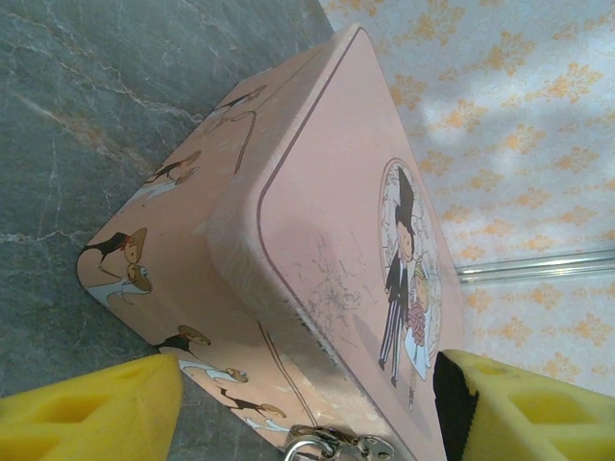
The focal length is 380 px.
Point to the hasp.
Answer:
[338,445]

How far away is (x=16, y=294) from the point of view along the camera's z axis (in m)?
0.12

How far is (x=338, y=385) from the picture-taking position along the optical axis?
12.9 centimetres

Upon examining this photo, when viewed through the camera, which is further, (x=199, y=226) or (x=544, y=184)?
(x=544, y=184)

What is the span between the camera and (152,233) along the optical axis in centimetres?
11.9

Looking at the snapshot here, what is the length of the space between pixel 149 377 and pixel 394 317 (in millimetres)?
122

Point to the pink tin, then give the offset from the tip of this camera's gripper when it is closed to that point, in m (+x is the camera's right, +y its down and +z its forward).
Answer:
(336,221), offset (0.011, -0.038, 0.044)

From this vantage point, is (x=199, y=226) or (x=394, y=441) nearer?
(x=199, y=226)

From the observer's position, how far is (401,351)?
174mm

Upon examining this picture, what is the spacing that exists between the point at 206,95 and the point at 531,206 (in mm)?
627

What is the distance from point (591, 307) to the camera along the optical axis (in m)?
0.70

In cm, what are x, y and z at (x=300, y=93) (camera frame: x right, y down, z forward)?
(-0.1, -5.4, 14.7)

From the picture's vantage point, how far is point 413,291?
206 millimetres

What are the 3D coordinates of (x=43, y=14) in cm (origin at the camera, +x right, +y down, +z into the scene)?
(-9.9, -8.3, 14.4)

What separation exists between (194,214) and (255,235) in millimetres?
25

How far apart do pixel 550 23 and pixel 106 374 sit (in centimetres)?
51.7

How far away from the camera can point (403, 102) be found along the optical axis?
0.51m

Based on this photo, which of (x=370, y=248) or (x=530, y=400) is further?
(x=370, y=248)

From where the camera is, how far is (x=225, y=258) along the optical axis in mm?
100
